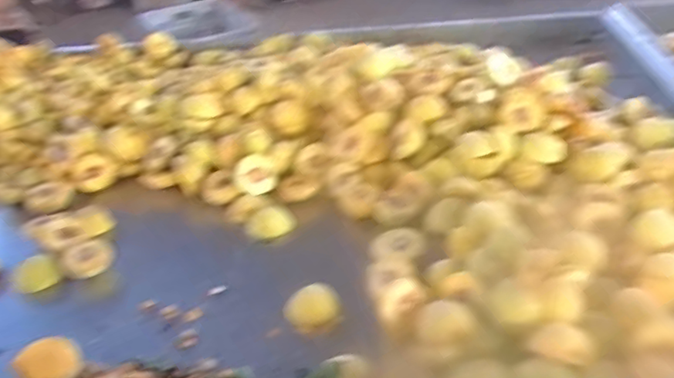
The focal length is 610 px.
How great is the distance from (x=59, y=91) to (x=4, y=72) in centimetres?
11.8

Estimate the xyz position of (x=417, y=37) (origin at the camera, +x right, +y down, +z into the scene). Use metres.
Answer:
(0.188, -0.356, 1.445)

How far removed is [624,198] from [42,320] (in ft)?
2.506

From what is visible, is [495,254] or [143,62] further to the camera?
[143,62]

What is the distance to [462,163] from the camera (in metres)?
0.895

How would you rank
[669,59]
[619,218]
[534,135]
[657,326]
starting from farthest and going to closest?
[669,59], [534,135], [619,218], [657,326]

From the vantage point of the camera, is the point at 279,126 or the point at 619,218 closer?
the point at 619,218

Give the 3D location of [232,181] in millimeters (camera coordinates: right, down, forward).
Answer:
(-160, -11, 937)

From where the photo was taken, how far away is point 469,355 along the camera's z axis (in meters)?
0.642

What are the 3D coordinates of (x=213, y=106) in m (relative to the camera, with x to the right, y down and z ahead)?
(-0.212, -0.141, 1.059)

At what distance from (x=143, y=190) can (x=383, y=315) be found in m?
0.508

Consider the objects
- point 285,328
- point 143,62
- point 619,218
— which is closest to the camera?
point 285,328

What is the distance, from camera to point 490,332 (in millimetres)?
655

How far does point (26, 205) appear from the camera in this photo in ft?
3.092

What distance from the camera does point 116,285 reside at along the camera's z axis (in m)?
0.807

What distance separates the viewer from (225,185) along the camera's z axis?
0.946 m

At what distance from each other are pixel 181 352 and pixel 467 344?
31.9 cm

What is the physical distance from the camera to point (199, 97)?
1049mm

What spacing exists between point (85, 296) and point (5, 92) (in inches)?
22.01

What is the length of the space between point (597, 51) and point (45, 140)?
1.166 m

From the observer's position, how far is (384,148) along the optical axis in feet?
3.130

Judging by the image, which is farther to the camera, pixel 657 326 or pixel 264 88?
pixel 264 88

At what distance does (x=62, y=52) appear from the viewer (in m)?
1.406
